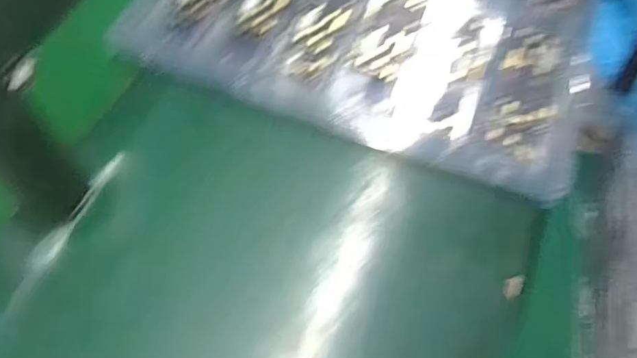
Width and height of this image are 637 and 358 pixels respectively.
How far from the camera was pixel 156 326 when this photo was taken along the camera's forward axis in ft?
1.418

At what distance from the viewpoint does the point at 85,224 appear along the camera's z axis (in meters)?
0.421

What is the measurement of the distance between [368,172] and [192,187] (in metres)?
0.156

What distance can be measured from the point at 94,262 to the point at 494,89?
38.0 centimetres

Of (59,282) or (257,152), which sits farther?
(257,152)

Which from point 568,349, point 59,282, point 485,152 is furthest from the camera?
point 568,349

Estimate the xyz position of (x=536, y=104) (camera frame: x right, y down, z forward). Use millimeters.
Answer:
(195, -69, 473)

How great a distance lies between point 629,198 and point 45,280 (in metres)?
0.580

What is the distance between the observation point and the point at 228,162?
18.20 inches

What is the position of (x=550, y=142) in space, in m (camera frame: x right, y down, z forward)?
(0.200, -0.034, 0.459)

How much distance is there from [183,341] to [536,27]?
442mm

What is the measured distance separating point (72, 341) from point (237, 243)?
0.487 feet

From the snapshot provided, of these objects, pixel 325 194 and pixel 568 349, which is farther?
pixel 568 349

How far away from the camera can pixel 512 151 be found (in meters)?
0.455

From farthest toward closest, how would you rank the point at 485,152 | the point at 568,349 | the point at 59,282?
the point at 568,349 > the point at 485,152 > the point at 59,282

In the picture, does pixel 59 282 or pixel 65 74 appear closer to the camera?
pixel 59 282

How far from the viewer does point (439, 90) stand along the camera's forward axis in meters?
0.484

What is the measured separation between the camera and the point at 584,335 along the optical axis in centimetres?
60.4

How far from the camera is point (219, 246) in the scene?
0.457m

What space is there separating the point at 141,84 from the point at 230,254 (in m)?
0.179

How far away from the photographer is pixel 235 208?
1.518 feet

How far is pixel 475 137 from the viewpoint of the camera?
46.3cm

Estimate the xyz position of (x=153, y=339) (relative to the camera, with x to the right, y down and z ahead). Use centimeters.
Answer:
(-13.5, 12.9, 42.9)
